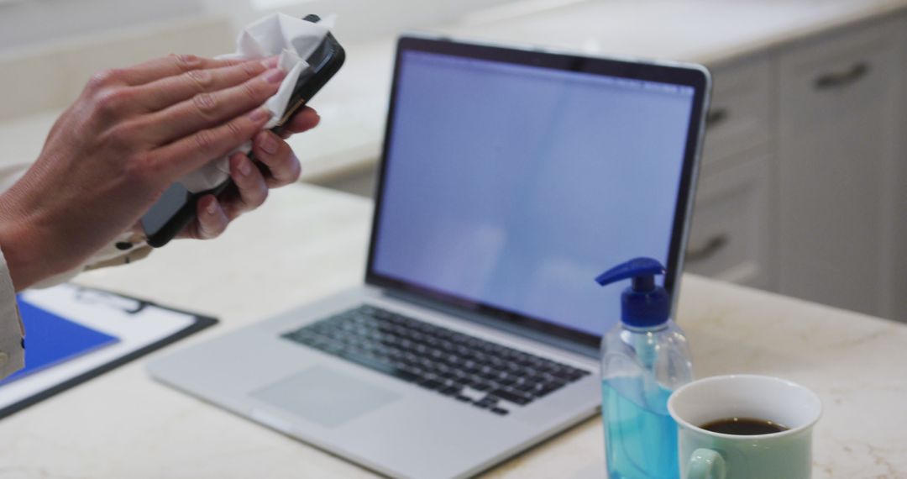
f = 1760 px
Does the blue pump nozzle have a width larger than 5 centimeters? (yes/no)

No.

Do you think the laptop screen at (527, 183) or the white tissue at (290, 60) is closer to the camera?

The white tissue.

